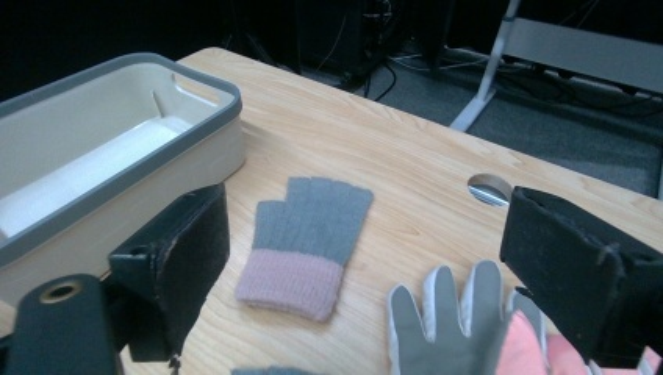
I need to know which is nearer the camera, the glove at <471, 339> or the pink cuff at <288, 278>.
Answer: The glove
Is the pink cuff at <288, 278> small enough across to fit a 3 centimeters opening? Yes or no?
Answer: No
